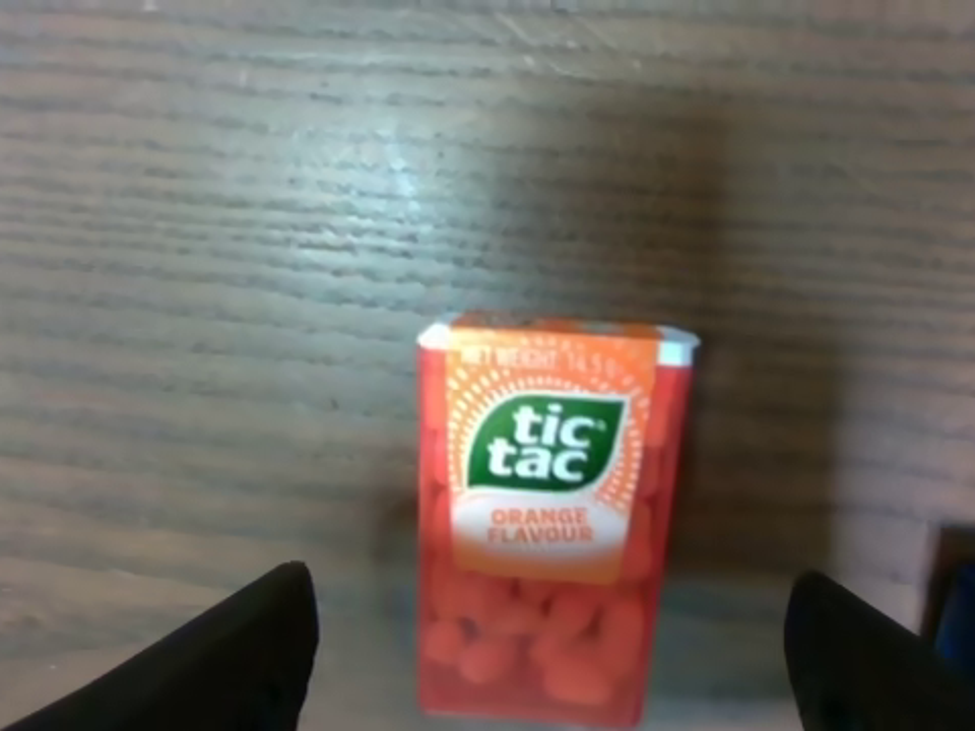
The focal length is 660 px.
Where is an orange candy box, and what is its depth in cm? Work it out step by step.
Pixel: (553, 394)
Edges: (421, 510), (666, 529)
Span in pixels = sqrt((666 - 421)**2 + (529 - 510)**2) = 246 px
Physical span ~ 3.5 cm
Depth = focal length * physical span / span in pixels = 660 * 3.5 / 246 = 9.4 cm
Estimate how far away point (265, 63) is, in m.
0.10
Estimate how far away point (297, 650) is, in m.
0.09
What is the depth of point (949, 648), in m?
0.11
